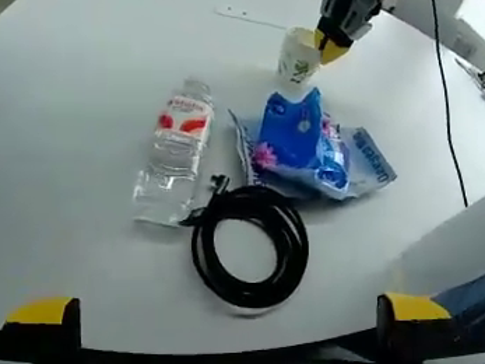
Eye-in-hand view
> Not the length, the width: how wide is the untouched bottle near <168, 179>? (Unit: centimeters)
Approximately 4 cm.
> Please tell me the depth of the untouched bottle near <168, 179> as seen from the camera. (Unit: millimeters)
Somewhere near 255 mm.
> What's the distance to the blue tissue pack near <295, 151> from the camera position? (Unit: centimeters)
32 cm or so.
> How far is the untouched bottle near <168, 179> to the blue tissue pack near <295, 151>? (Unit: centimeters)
About 14 cm, straight-line.
